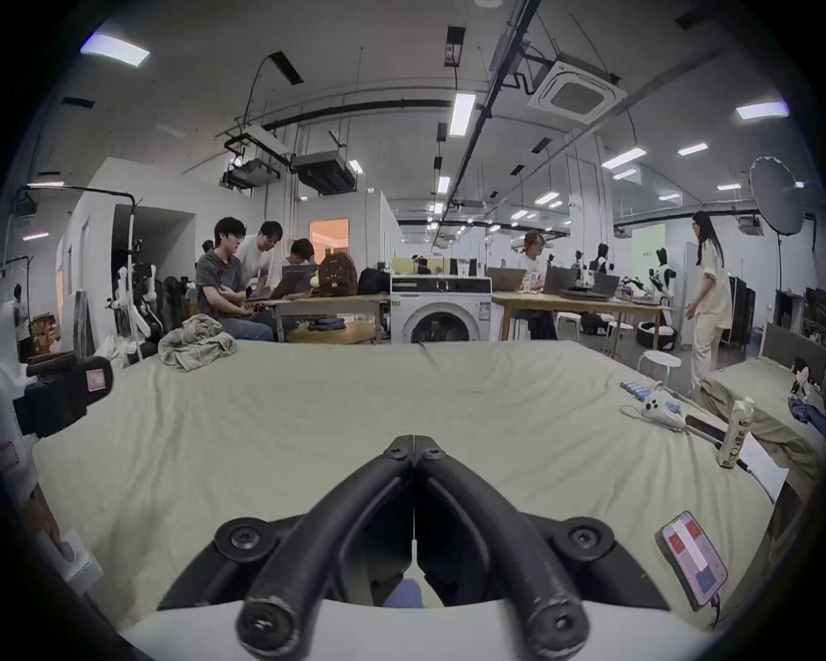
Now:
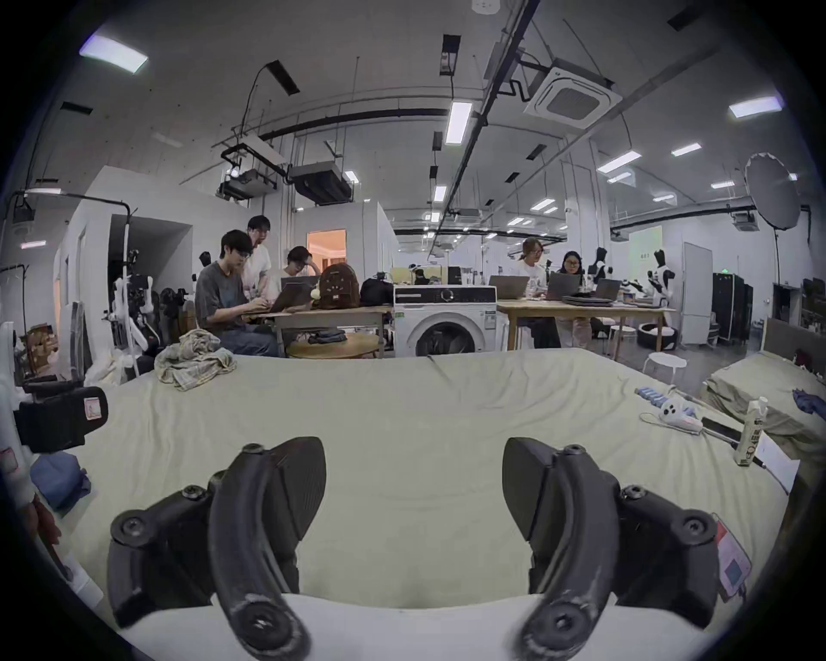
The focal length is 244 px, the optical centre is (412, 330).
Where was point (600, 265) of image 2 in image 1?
[602, 261]
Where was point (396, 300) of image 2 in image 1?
[393, 288]
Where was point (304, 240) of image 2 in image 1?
[307, 229]
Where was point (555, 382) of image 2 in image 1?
[540, 371]
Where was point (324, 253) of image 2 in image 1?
[327, 242]
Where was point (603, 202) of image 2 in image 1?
[607, 198]
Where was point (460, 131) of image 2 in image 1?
[464, 122]
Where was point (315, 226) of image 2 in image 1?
[318, 215]
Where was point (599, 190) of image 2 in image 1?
[604, 186]
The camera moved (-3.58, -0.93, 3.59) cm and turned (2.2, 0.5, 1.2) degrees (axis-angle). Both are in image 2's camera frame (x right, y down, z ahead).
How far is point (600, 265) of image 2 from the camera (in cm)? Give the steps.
Same point in image 1: (602, 261)
Lens distortion: too large to triangulate
Depth by eye ≈ 312.7 cm
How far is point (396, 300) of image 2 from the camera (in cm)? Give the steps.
Same point in image 1: (393, 288)
Lens distortion: small
Without the rotation = (393, 288) rotated by (-2.2, -0.5, -1.2) degrees = (390, 298)
Parallax in x = 390 − 396 = -6 px, too small to triangulate
Depth by eye ≈ 131.4 cm
